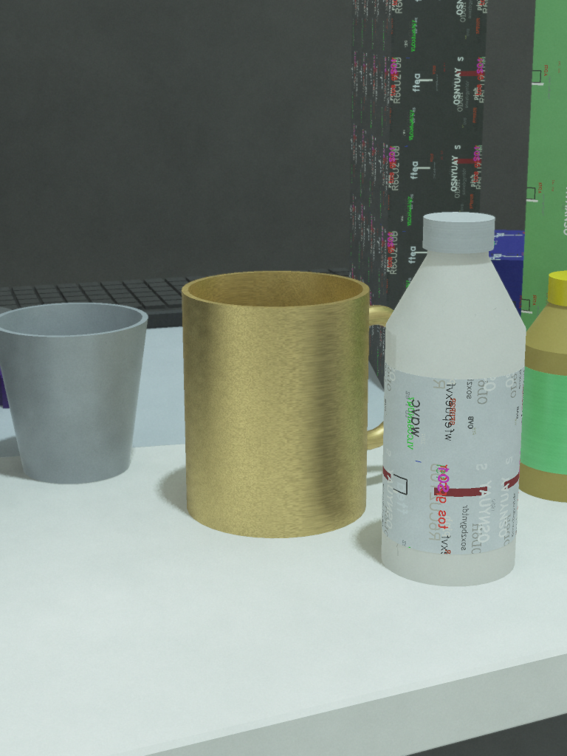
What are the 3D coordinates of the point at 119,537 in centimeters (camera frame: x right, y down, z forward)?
(-7.8, 7.6, 61.6)

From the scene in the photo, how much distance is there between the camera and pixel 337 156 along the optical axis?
1.504 m

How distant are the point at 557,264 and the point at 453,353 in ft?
0.635

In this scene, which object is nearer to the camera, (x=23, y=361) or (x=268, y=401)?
(x=268, y=401)

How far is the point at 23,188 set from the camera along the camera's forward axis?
4.462 feet

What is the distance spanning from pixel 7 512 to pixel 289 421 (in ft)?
0.510

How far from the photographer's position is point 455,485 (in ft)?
1.804

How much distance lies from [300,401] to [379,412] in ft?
0.722

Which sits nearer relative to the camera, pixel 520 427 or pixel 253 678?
pixel 253 678

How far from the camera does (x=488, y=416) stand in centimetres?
54.4

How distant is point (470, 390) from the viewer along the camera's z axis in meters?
0.539

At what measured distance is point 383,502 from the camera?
58.0 cm

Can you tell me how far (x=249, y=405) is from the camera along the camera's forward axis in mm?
600

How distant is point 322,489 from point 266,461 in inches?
1.25

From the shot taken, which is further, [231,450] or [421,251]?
[421,251]

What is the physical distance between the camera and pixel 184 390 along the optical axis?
2.079ft

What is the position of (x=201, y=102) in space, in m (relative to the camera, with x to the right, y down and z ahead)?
(-0.089, -0.300, 1.420)
